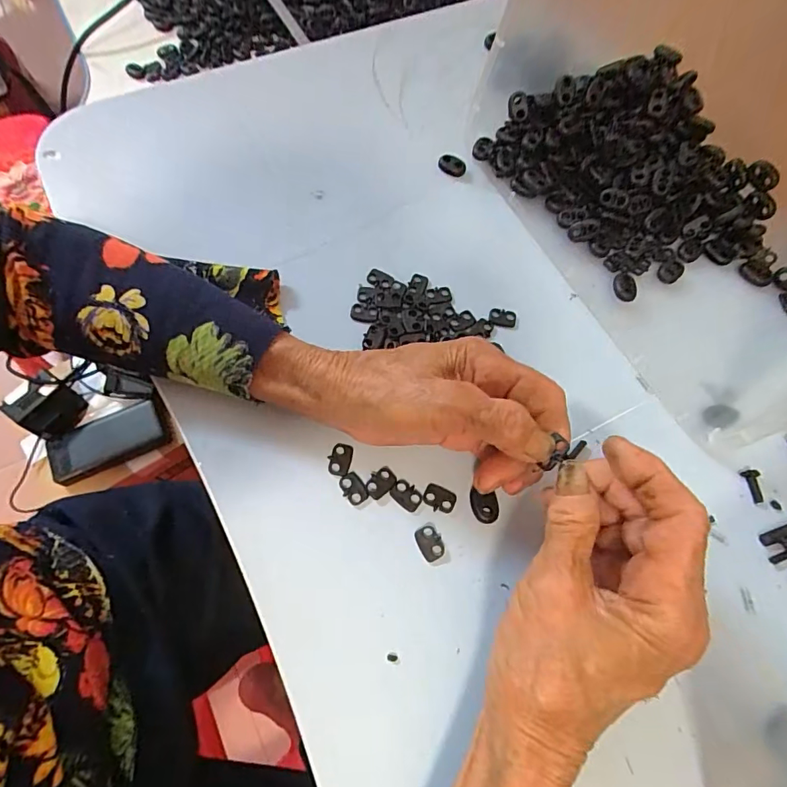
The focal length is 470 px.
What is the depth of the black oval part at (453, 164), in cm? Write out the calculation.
Edges: (438, 166), (466, 166)
Physical size ~ 2.2 cm
Apparent size = 466 - 438 = 28 px
Depth = focal length * physical size / apparent size = 470 * 2.2 / 28 = 36.9 cm
